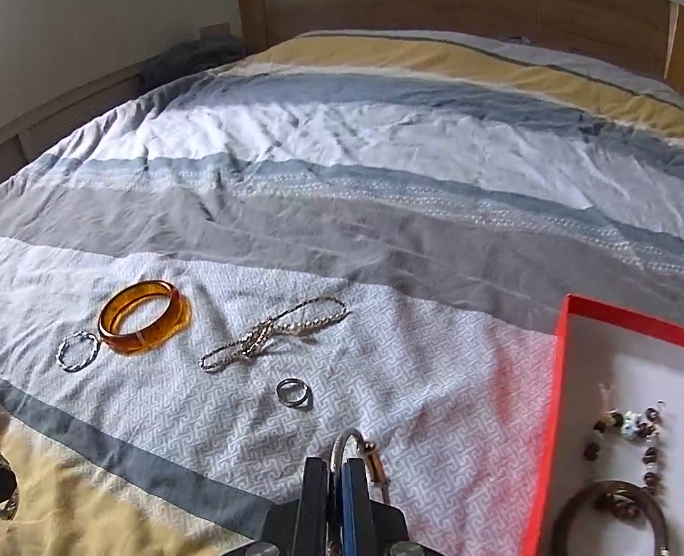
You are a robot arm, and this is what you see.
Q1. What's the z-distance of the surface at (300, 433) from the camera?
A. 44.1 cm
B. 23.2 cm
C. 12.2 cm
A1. B. 23.2 cm

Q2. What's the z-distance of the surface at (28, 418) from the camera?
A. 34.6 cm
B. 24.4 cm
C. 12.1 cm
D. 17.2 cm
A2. B. 24.4 cm

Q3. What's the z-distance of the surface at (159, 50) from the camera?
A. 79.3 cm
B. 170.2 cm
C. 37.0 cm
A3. B. 170.2 cm

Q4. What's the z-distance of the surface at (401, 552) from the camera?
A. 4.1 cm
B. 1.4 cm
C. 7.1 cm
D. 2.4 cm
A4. C. 7.1 cm

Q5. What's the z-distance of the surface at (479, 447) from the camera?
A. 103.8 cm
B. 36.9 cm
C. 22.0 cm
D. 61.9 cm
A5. C. 22.0 cm

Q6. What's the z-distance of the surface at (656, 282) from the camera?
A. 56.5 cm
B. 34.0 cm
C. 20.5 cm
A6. B. 34.0 cm

